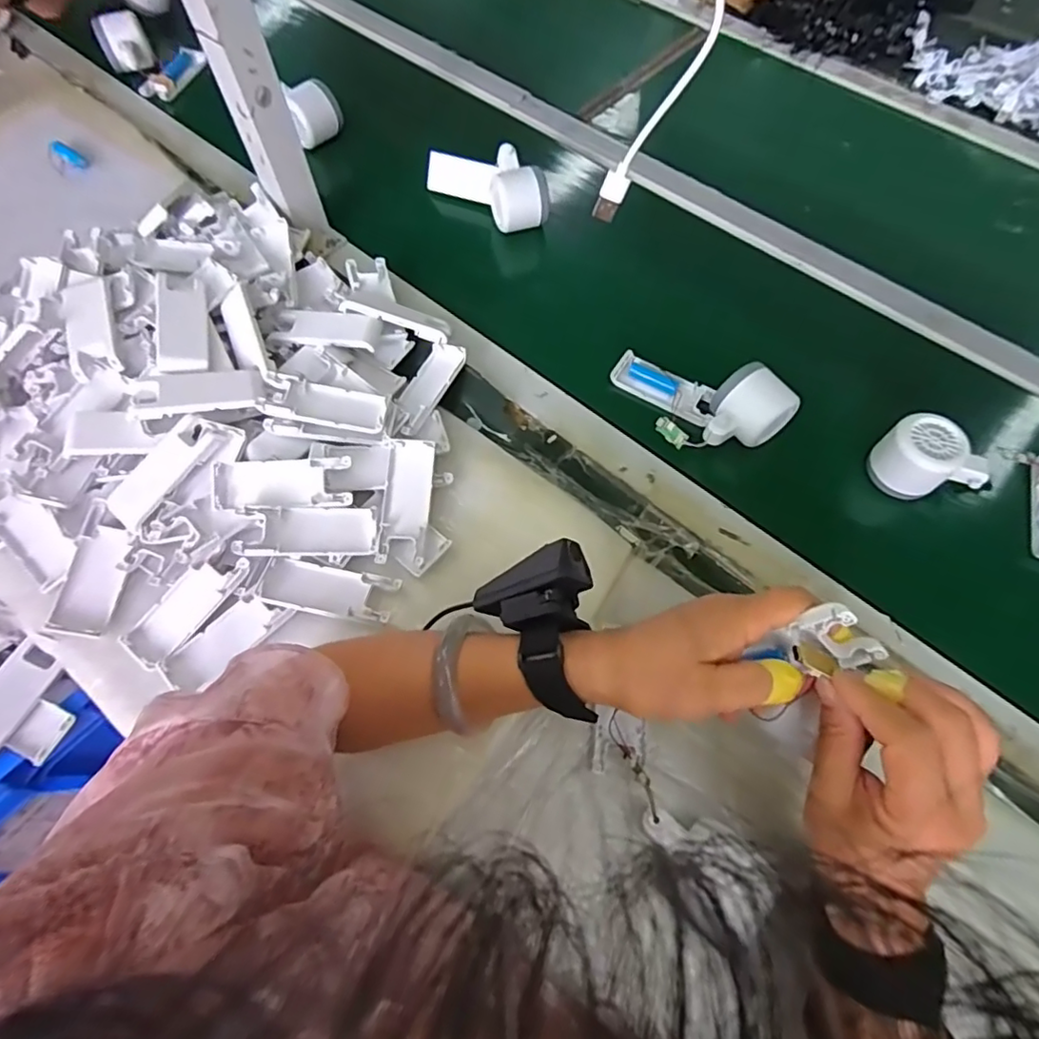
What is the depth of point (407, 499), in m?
0.46
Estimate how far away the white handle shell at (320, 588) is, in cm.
44.6
